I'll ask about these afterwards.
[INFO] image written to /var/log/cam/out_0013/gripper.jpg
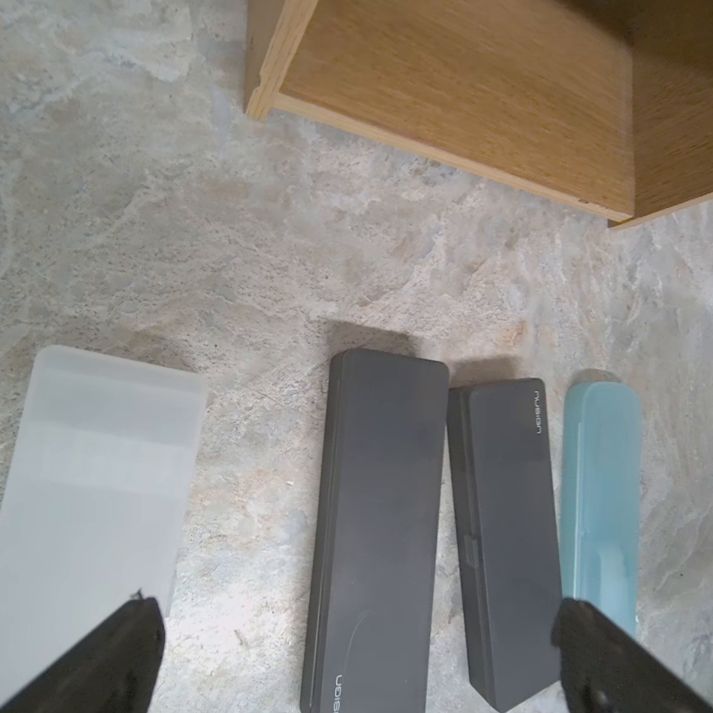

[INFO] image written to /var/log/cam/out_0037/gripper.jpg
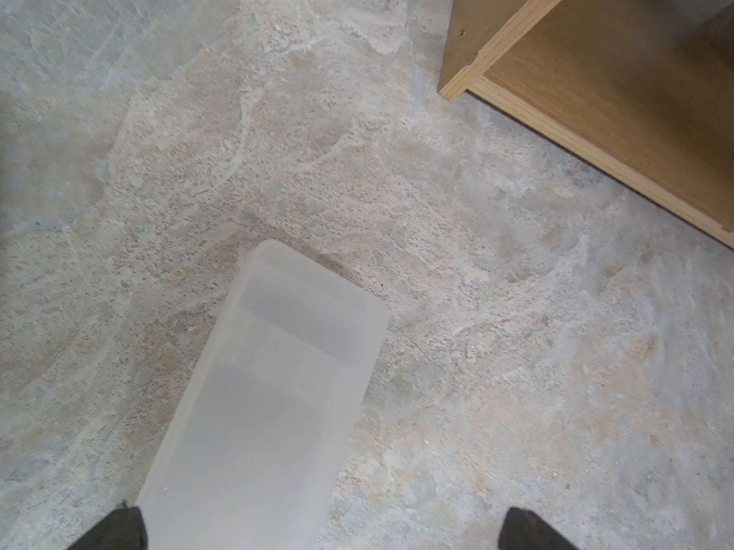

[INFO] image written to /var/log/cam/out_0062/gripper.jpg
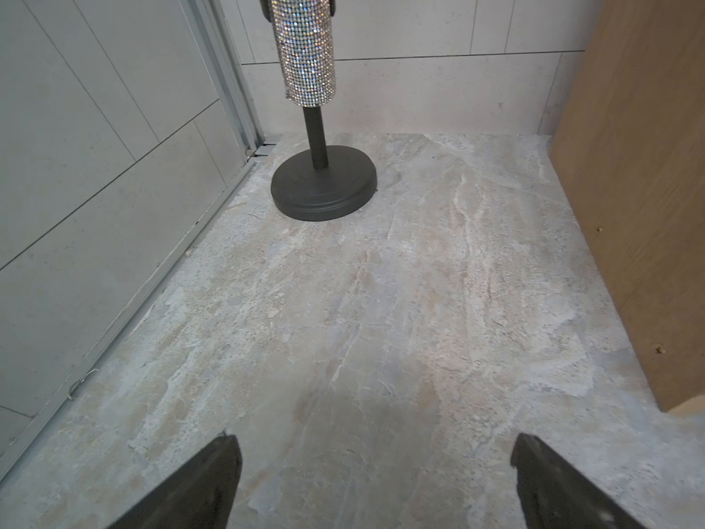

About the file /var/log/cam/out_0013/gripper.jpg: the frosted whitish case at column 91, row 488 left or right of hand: left
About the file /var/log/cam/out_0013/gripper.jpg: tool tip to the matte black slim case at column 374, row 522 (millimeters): 137
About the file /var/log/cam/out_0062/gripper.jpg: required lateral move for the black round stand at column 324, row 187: left
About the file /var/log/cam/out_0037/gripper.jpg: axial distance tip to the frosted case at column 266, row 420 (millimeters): 53
